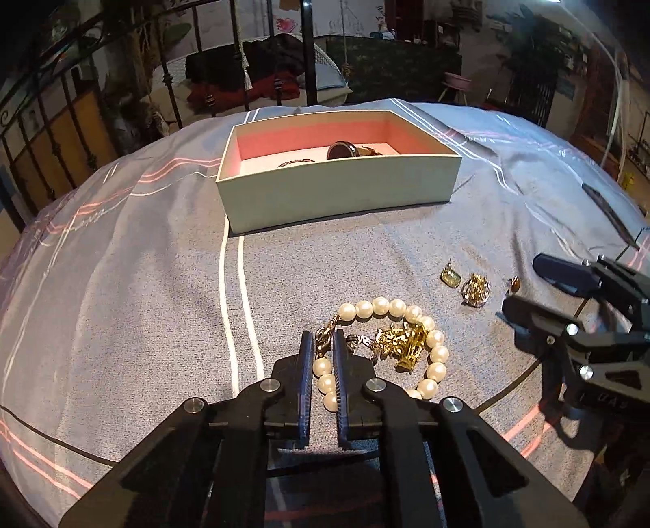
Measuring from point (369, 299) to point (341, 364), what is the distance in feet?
0.18

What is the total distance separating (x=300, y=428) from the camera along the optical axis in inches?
2.47

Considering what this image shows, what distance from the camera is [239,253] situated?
6.68 inches

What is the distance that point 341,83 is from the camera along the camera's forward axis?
1.13 meters

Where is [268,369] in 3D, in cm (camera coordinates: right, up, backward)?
(-2.8, -4.7, -11.5)

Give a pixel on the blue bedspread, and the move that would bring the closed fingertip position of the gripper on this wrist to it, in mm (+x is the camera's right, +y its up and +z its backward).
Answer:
(142, 284), offset (-133, 27, -18)

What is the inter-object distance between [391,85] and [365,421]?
2823 mm

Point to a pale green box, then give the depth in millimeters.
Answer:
[337, 191], 178 millimeters

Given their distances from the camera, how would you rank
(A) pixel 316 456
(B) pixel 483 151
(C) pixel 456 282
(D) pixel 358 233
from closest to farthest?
1. (A) pixel 316 456
2. (C) pixel 456 282
3. (D) pixel 358 233
4. (B) pixel 483 151

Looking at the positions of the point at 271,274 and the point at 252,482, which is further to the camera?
the point at 271,274

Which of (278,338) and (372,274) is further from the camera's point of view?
(372,274)

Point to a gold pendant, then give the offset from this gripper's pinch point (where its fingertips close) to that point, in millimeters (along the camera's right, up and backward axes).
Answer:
[404, 343], offset (40, 0, 13)

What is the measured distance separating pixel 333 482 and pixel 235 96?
141.7 cm

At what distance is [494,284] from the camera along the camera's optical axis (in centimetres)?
14.2

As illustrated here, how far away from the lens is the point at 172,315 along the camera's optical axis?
0.13m

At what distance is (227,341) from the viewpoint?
0.12m

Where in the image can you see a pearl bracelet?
(406, 311)

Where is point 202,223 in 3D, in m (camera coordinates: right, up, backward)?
(-0.103, 0.043, -0.191)

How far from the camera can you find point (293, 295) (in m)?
0.14

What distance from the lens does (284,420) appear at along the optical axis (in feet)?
0.21

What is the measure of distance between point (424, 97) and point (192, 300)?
122.27 inches
